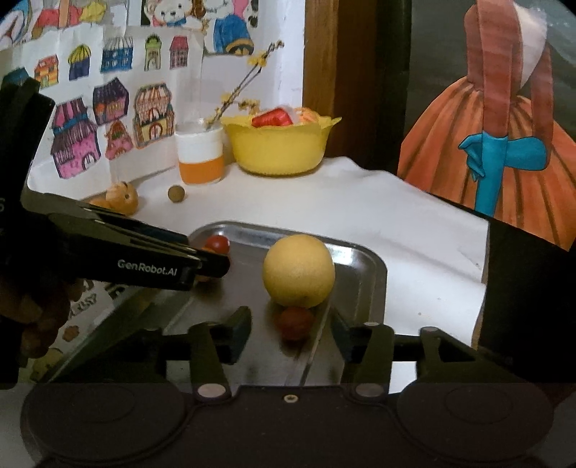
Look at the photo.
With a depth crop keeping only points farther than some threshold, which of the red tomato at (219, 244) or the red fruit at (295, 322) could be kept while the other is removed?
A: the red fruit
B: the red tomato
B
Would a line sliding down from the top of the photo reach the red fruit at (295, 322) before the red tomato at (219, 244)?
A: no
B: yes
A
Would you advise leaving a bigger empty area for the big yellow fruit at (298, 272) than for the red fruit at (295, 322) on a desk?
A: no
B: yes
B
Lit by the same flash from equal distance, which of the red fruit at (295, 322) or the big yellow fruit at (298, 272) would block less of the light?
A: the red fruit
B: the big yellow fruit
A
